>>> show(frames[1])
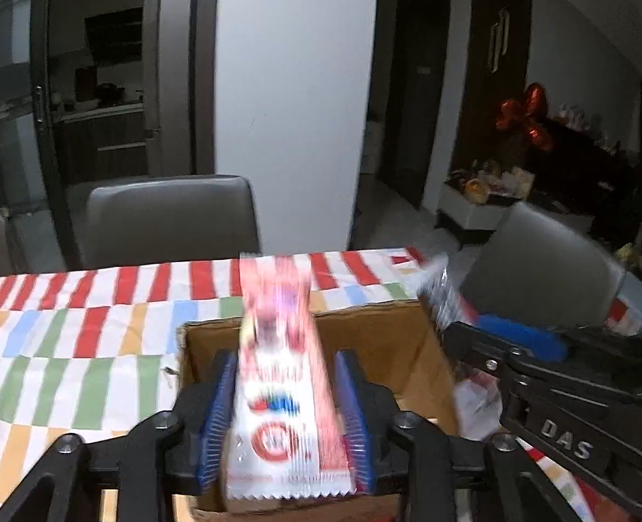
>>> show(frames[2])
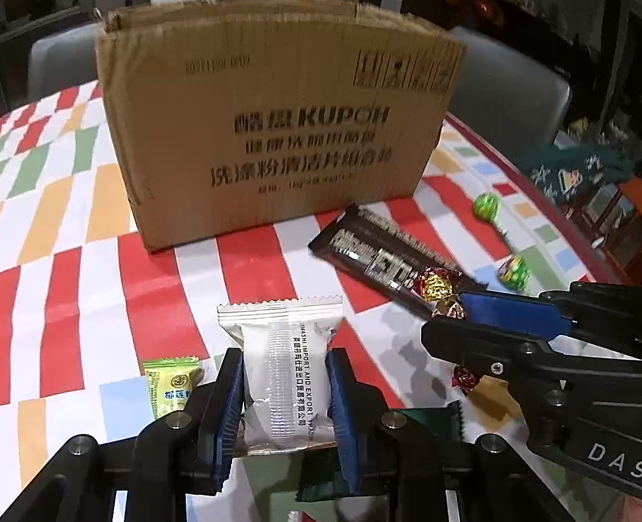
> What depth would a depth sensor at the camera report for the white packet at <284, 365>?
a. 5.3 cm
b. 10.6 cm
b
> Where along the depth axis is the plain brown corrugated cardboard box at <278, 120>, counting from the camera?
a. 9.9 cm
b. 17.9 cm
b
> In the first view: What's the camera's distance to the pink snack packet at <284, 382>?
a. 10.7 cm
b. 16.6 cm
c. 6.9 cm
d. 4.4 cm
a
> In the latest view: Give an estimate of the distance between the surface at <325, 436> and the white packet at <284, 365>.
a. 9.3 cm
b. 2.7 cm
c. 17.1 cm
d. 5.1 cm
b
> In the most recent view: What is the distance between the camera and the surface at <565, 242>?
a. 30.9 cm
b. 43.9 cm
a
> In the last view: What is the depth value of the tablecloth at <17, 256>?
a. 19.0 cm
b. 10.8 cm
a
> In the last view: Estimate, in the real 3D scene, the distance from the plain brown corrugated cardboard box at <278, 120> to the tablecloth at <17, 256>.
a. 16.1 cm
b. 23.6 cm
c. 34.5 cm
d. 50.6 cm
b
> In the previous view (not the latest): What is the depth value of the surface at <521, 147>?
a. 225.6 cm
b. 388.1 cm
a
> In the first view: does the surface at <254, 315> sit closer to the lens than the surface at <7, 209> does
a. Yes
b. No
a
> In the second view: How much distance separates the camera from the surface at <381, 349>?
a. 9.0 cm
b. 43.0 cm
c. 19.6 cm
c
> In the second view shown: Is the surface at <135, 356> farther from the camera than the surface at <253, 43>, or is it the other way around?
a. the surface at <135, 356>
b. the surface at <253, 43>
a
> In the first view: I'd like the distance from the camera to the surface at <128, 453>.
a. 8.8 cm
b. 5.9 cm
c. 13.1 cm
b
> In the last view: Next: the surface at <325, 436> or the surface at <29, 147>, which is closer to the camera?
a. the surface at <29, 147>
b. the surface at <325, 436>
b
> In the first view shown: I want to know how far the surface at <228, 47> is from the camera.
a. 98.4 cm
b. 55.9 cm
a
